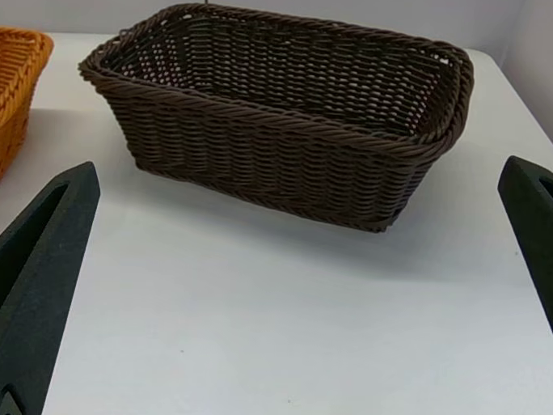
1. how big is the dark brown basket lengthwise
(Unit: inches)
10.5 inches
